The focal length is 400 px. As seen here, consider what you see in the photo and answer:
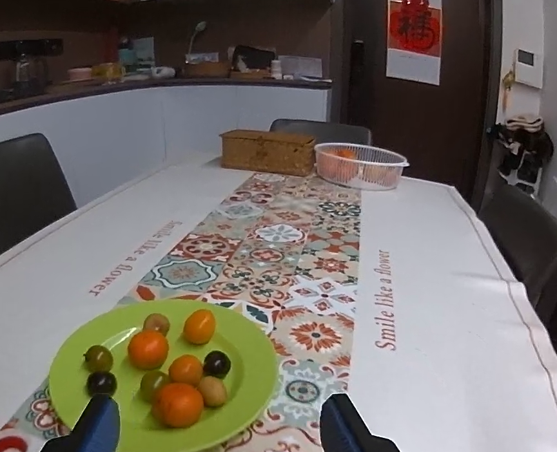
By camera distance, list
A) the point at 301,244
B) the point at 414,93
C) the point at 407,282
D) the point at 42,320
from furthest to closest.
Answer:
the point at 414,93 > the point at 301,244 > the point at 407,282 > the point at 42,320

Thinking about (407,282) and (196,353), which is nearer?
(196,353)

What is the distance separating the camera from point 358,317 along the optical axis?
1.549 ft

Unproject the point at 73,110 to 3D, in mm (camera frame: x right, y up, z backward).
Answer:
(-765, 478, -1348)

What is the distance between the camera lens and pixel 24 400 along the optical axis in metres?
0.293

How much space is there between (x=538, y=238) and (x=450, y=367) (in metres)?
0.393

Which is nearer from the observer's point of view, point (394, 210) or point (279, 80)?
point (394, 210)

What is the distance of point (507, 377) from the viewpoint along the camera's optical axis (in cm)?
37.9

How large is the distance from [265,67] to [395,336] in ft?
6.325

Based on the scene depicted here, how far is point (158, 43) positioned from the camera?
2.195 m

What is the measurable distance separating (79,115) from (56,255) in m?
1.038

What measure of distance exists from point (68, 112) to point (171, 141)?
2.723 ft

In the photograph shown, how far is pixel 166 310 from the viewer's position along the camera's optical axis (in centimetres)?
42.7

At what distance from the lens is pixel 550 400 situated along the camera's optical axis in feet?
1.122

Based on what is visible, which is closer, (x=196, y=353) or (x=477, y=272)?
(x=196, y=353)

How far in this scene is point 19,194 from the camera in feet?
3.312

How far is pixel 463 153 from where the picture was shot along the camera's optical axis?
7.483ft

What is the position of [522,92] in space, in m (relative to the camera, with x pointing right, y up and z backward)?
(1.421, 0.823, -1.899)

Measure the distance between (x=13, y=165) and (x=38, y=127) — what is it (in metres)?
0.235

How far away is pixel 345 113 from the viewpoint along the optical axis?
2.295 m

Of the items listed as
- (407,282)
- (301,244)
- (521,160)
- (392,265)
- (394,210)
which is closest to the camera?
(407,282)

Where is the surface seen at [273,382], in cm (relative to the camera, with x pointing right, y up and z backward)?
(-0.2, -13.6, -32.8)

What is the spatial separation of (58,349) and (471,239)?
764 millimetres
